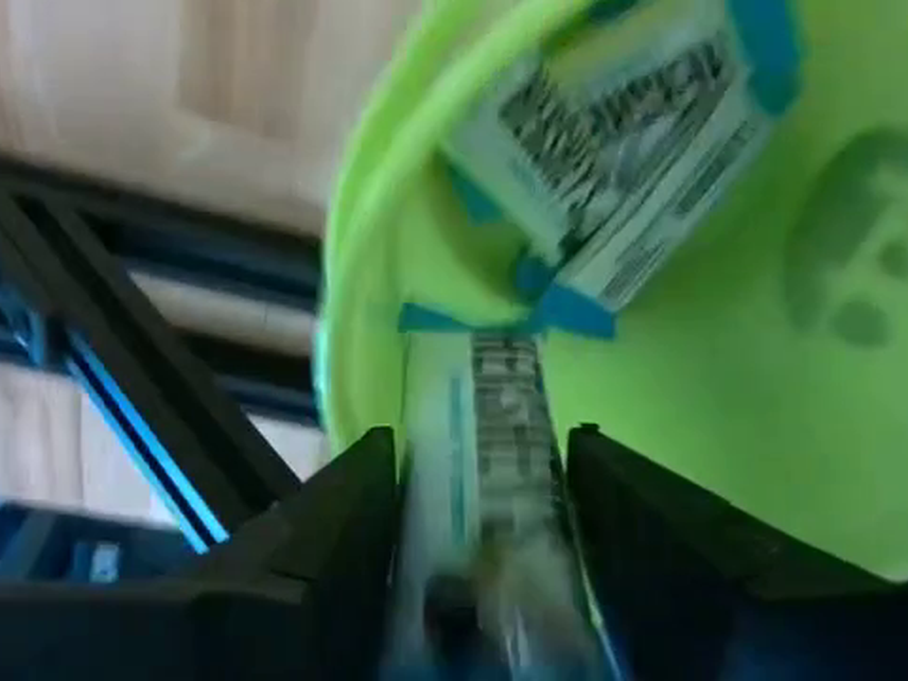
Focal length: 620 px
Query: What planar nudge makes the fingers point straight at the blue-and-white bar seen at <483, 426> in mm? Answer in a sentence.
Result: Move the gripper 1 millimetre left and 8 millimetres up.
